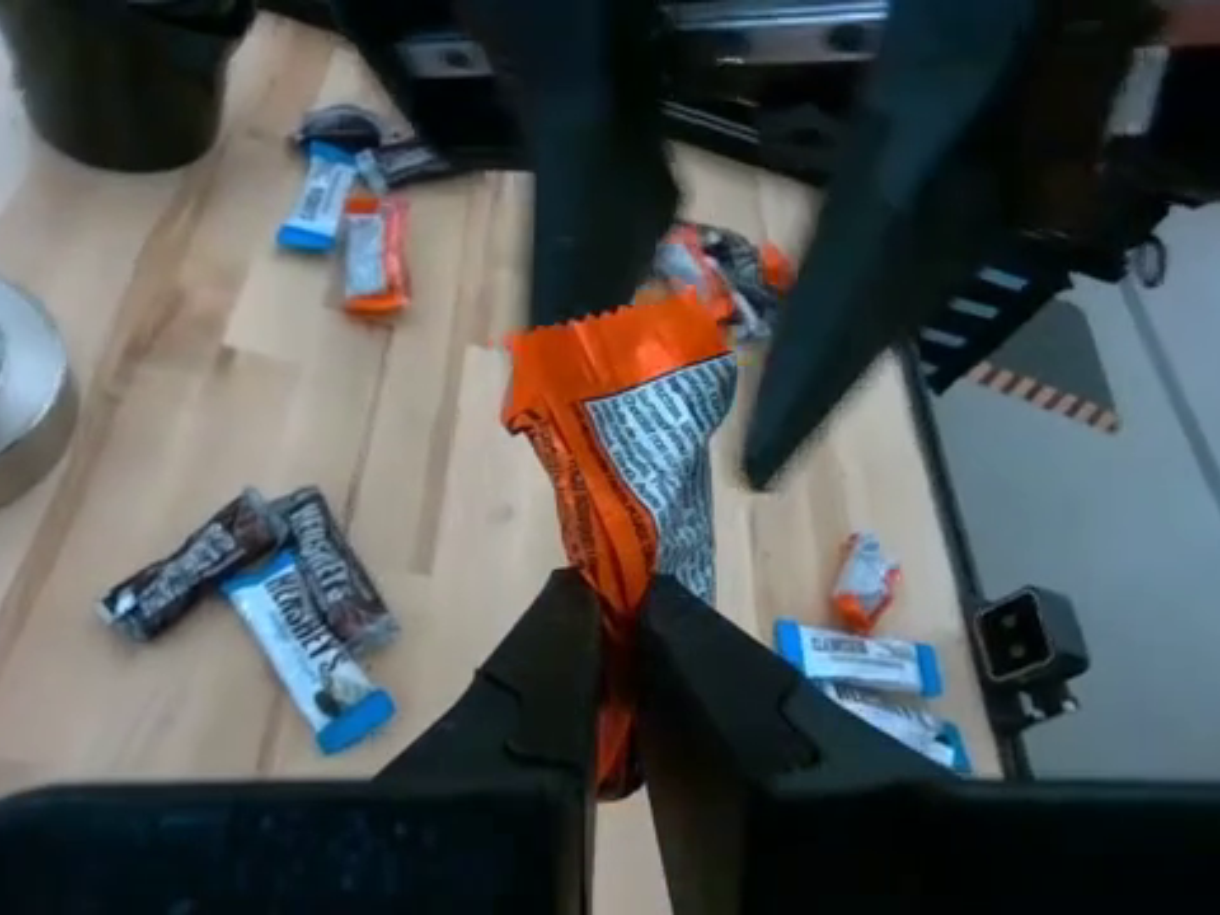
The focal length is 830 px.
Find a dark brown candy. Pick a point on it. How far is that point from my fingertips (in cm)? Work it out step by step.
Where the fingertips would meet: pixel (617, 609), depth ~ 11.0 cm
Dark brown candy: pixel (237, 537), depth ~ 36.7 cm
Forward = object depth - fingertip depth = 36.7 - 11.0 = 25.7 cm
Right of the fingertips ~ -14.6 cm
Down from the fingertips ~ 1.3 cm
Total distance = sqrt(forward**2 + right**2 + down**2) = sqrt(25.7**2 + (-14.6)**2 + 1.3**2) = 29.6 cm
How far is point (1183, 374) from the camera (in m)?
2.366
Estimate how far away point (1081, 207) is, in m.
0.130
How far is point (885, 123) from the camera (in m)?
0.109
